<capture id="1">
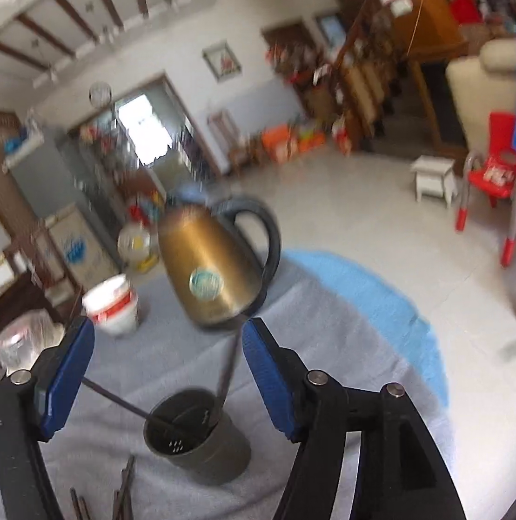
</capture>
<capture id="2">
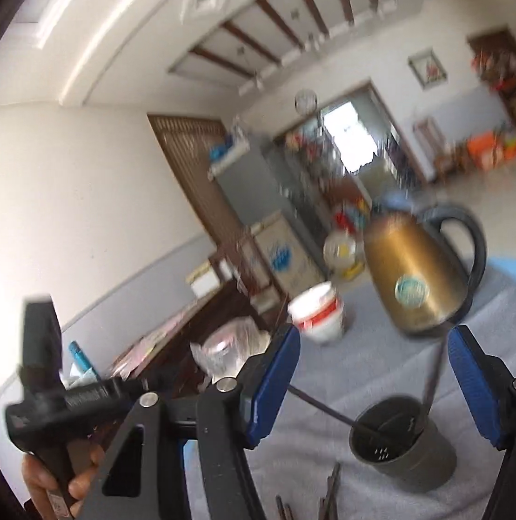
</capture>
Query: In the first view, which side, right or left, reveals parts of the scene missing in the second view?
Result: right
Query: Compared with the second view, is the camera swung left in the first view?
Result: no
